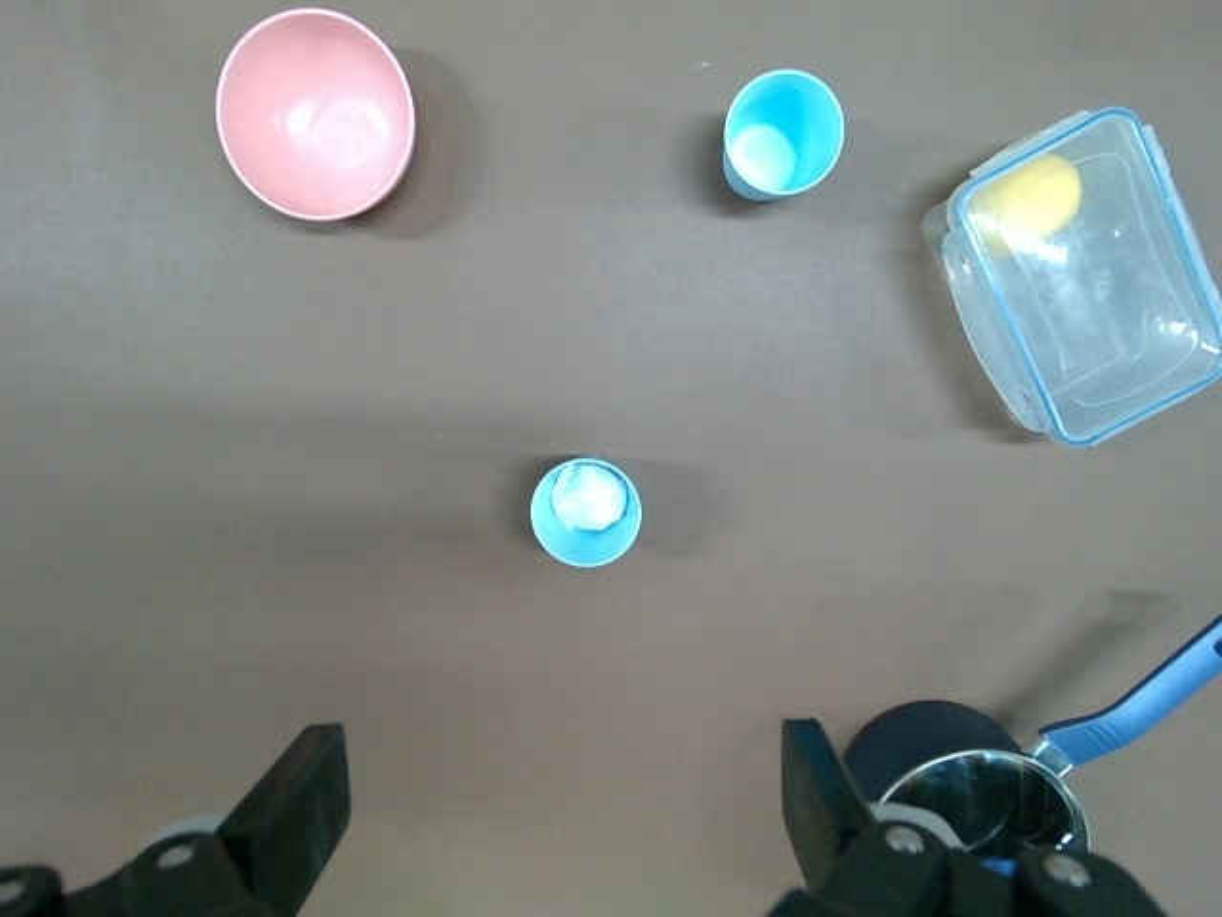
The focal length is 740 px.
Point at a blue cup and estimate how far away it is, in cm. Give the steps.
Pixel: (783, 148)
Edge pixels: (783, 69), (783, 195)
Apparent size = 195 - 69 = 126 px
Actual size ≈ 8.5 cm
Depth = focal length * actual size / apparent size = 740 * 8.5 / 126 = 49.9 cm
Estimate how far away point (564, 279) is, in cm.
55.8
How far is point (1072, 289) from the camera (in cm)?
50.2
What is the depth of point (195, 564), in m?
0.60
